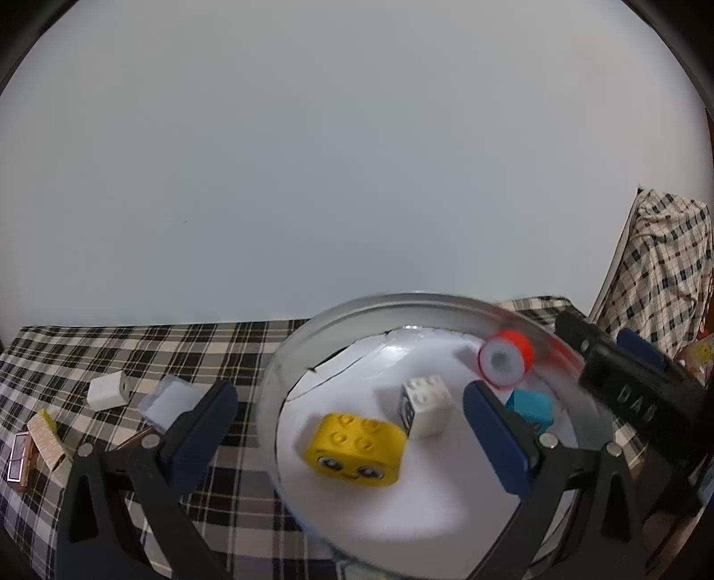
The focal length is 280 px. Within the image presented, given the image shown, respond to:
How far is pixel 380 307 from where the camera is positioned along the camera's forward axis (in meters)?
0.28

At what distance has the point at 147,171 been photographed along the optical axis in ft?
0.76

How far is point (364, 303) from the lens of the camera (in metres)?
0.27

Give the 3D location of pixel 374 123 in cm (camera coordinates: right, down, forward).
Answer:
(2.8, -19.9, 25.0)

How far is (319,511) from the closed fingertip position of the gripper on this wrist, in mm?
101

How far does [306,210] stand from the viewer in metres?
0.29

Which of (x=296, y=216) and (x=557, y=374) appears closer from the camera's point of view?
(x=557, y=374)

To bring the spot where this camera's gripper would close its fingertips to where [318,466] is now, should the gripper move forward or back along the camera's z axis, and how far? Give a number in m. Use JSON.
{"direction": "forward", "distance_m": 0.027}

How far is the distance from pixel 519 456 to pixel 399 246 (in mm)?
293

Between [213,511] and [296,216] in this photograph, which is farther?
[296,216]

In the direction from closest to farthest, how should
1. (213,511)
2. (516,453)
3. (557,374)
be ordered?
(516,453) → (213,511) → (557,374)

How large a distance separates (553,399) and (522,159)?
0.31 meters

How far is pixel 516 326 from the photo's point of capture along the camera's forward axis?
0.25 meters

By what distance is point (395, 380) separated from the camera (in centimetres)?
25.0

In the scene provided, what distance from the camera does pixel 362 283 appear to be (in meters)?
0.35

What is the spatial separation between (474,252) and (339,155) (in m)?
0.22

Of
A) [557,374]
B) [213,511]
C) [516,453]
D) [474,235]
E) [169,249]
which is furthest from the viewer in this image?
[474,235]

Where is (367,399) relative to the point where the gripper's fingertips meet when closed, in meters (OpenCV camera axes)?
(0.016, 0.048, 0.099)

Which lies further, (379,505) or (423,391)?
(423,391)

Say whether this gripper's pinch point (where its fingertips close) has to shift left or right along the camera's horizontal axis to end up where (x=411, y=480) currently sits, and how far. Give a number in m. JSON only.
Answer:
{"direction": "right", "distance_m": 0.045}

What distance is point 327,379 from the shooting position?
244 millimetres

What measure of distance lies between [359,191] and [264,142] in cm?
12.1

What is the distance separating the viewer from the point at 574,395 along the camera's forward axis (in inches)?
6.88

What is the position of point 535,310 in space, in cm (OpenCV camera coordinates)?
(31.4, 0.7, 38.4)

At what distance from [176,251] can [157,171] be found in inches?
4.13

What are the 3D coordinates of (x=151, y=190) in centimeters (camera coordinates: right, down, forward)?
(-23.8, -13.9, 24.5)

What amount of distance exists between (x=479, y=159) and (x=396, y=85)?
0.14 meters
